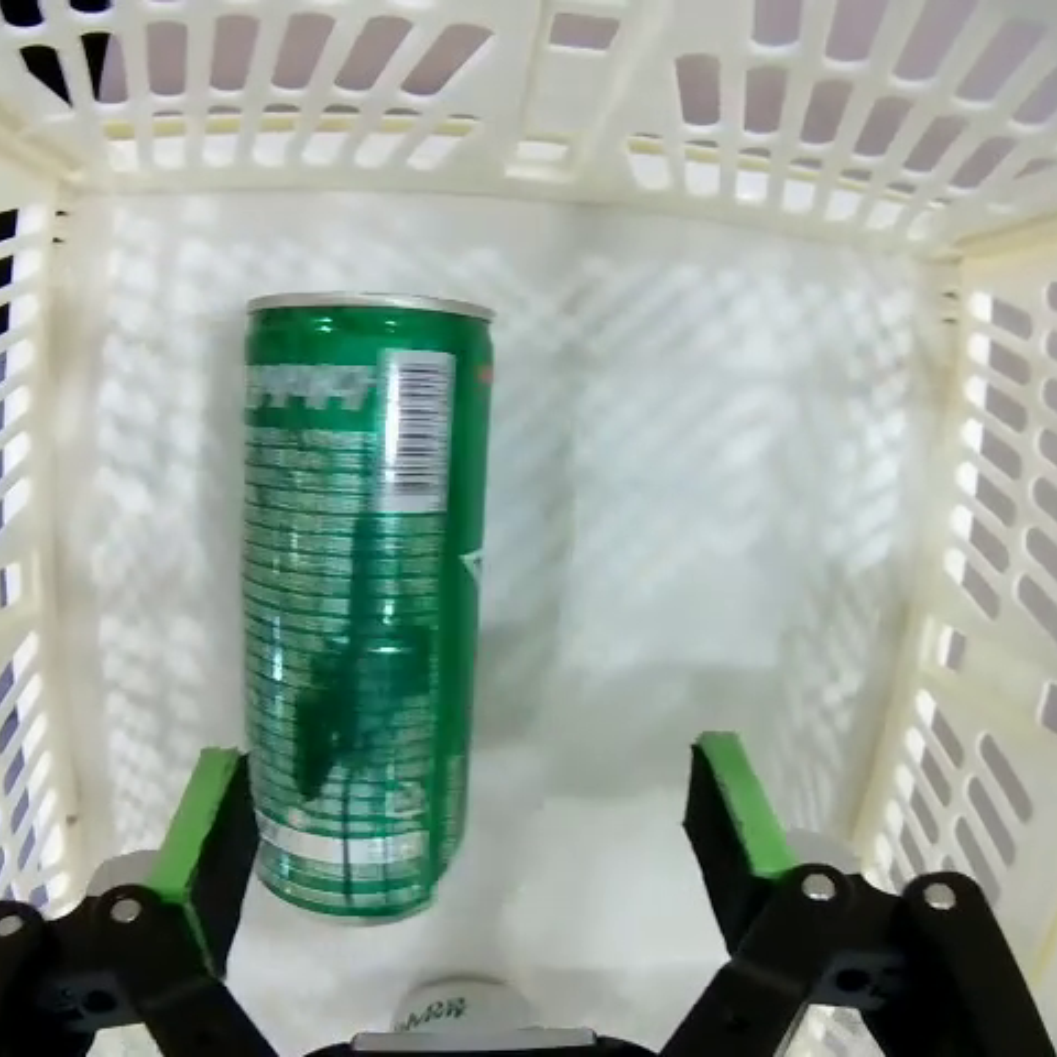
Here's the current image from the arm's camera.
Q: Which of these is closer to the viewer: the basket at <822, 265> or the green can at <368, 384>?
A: the green can
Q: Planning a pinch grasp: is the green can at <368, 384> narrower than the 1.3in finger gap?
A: nope
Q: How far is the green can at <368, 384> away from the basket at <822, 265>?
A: ~0.127m
